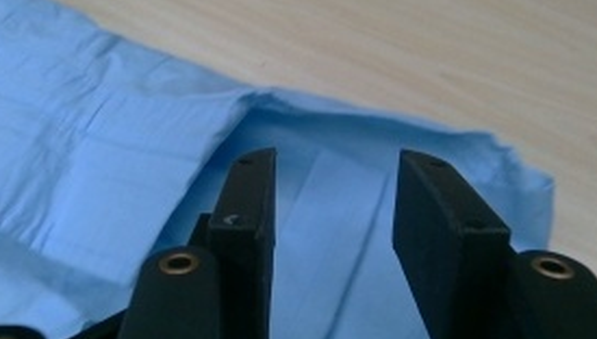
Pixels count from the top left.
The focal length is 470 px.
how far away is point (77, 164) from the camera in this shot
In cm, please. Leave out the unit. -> 18.1
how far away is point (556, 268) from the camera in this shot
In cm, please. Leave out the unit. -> 6.9
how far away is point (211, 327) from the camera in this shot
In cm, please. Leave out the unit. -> 5.7
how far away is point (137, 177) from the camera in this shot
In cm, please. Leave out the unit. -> 16.9
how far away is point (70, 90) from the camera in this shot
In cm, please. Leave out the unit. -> 19.3
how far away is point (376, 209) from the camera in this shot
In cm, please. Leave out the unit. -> 19.5
